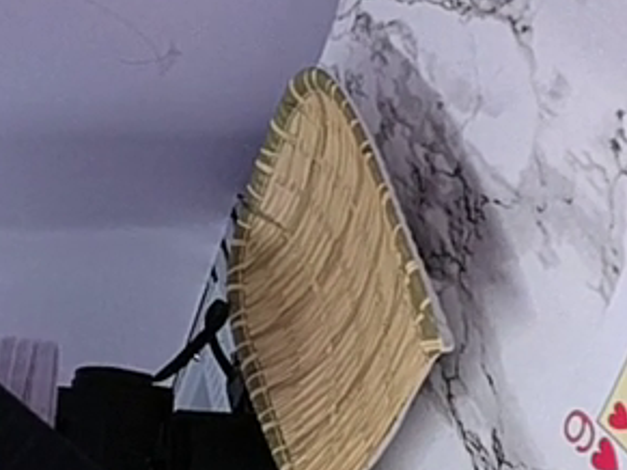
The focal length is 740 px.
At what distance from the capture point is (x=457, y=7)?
12.66 inches

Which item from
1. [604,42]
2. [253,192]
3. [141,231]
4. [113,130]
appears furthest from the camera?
[141,231]

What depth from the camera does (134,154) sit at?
0.525m

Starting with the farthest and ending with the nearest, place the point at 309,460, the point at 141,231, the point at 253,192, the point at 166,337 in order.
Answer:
the point at 166,337 > the point at 141,231 > the point at 253,192 > the point at 309,460

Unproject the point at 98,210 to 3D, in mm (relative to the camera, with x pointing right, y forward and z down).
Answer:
(-162, 546, -20)

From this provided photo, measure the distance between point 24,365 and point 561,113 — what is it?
214 millimetres

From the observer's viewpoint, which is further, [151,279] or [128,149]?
[151,279]

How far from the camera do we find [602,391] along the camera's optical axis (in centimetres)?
21.8

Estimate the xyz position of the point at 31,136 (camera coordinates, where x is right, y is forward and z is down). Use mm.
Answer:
(-196, 492, -71)

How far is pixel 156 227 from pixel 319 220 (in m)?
0.204

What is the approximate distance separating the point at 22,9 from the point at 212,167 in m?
0.183

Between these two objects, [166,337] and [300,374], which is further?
[166,337]

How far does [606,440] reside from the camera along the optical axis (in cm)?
21.2

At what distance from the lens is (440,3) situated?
1.096 feet

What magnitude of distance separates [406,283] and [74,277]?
375 millimetres

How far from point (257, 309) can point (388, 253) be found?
0.456 feet

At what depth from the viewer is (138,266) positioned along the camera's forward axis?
0.587 m

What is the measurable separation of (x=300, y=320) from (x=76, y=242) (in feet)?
0.787

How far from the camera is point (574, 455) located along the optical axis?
0.733 feet

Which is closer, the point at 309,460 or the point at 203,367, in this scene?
the point at 309,460

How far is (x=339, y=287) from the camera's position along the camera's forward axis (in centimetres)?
38.0

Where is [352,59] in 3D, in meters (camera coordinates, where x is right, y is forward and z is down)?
(0.024, 0.415, -0.099)

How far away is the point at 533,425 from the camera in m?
0.244
